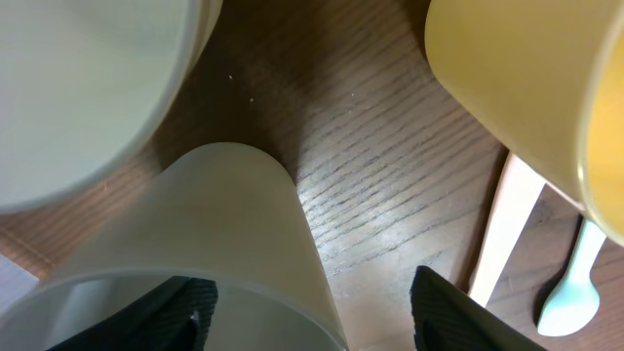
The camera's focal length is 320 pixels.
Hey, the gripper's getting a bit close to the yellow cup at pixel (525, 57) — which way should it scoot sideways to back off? Left.
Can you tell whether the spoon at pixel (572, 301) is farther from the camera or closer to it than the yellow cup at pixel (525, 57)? Farther.
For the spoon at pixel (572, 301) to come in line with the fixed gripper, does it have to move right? No.
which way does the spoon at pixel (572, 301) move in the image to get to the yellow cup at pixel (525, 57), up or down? Up.
